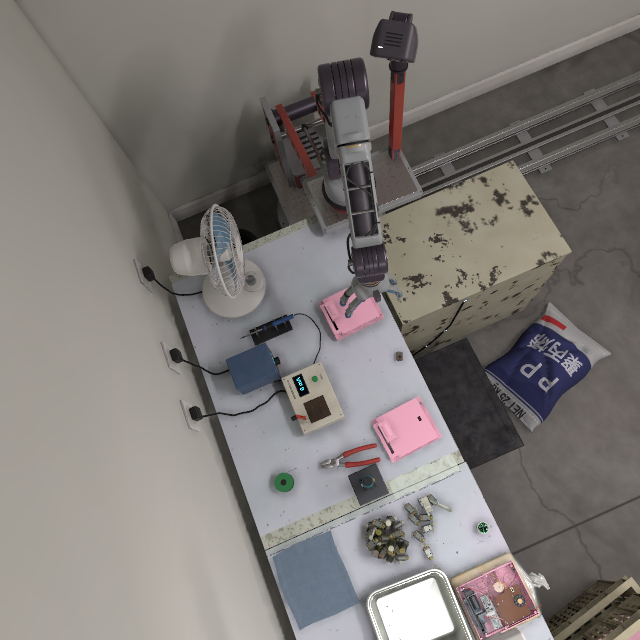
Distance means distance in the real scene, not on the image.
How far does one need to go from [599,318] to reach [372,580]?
5.208 feet

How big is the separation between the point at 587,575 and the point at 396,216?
1.548 metres

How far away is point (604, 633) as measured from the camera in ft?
5.540

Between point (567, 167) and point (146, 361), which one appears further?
point (567, 167)

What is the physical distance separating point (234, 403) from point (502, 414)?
0.997 m

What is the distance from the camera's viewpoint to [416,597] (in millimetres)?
1479

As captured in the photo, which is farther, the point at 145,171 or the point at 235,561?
the point at 145,171

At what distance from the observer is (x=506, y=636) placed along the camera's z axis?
68.7 centimetres

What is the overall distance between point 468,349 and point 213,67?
142.5cm

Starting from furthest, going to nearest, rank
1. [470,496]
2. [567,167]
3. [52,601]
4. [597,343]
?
[567,167], [597,343], [470,496], [52,601]

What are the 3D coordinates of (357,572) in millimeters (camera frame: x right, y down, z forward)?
(103, 690, 1513)

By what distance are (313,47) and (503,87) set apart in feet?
3.939

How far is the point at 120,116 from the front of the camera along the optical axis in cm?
207.8

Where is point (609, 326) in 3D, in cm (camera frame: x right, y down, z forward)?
(125.9, 2.8, 240.6)

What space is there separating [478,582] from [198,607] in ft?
2.563

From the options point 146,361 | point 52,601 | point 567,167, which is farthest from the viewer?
point 567,167

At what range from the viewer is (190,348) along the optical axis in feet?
6.286

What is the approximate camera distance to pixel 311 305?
177.2 centimetres

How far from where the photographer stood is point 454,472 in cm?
157.0

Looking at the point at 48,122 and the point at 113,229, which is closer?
the point at 48,122

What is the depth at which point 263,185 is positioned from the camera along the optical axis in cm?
280.0

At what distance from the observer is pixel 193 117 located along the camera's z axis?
2226 millimetres

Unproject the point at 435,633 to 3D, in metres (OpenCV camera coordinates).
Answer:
(0.302, 0.820, 1.448)
